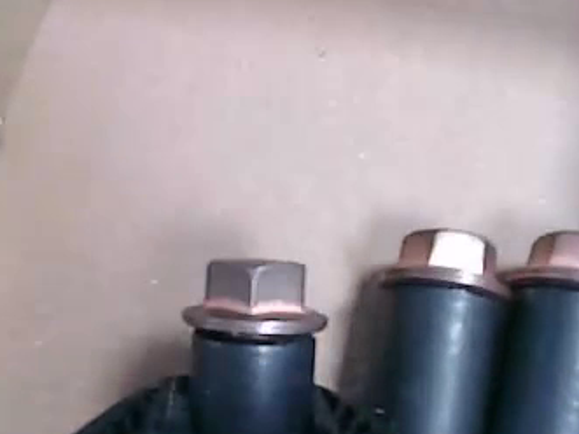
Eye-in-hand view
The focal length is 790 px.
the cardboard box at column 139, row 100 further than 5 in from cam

yes

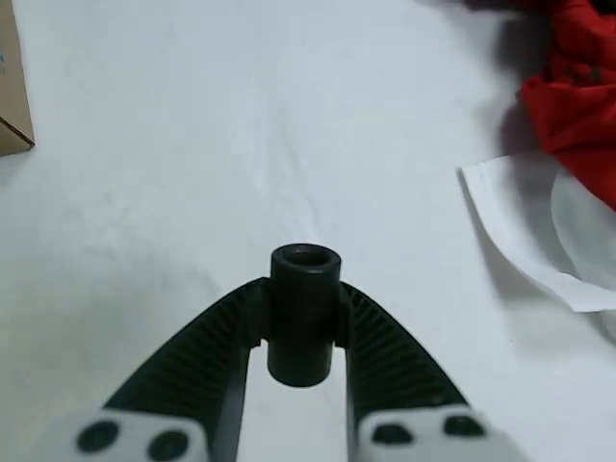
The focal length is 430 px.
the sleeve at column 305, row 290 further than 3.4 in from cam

yes

